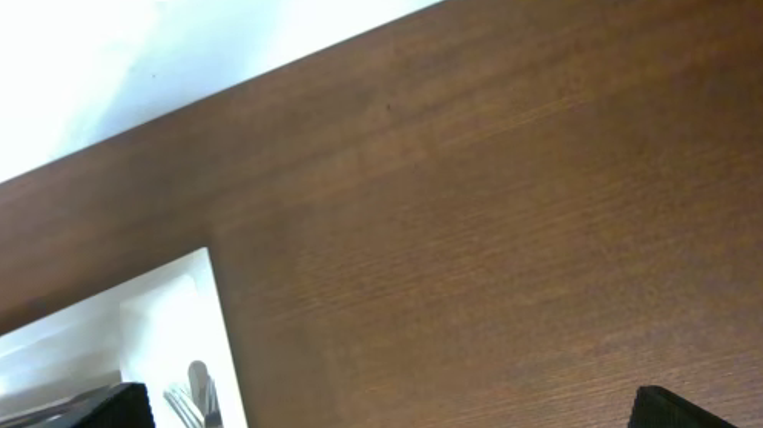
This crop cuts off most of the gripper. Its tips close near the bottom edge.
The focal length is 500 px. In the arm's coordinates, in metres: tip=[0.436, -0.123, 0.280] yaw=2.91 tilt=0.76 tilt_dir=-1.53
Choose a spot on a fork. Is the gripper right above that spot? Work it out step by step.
Fork: at (177, 396)
Spot straight below the gripper: (483, 389)
Error right in the picture ≈ -0.251 m
Error up in the picture ≈ -0.009 m
Picture right, in the arm's axes = (cos(yaw), sin(yaw)) = (cos(2.91), sin(2.91)) = (-0.973, 0.230)
Picture up, in the arm's axes = (-sin(yaw), cos(yaw)) = (-0.230, -0.973)
Move = error right · picture right + error up · picture up = -0.251 · (-0.973, 0.230) + (-0.009) · (-0.230, -0.973) = (0.246, -0.049) m
New position = tip + move = (0.436, -0.123) + (0.246, -0.049) = (0.682, -0.172) m
Length of the move = √(0.246² + (-0.049)²) = 0.251 m
Lined up (within 0.02 m)? 0.251 ≥ 0.02, so no
